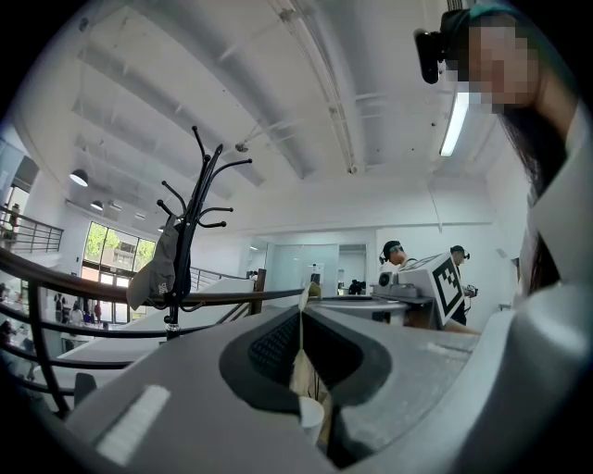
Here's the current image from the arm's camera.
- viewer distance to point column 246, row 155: 9.1 feet
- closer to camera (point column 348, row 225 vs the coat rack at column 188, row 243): the coat rack at column 188, row 243
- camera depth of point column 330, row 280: 14.4 feet
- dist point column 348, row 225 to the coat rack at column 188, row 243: 8.6 feet
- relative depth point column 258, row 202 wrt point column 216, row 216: -2.2 feet
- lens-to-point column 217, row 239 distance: 14.8 feet
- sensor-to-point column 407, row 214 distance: 7.1 feet
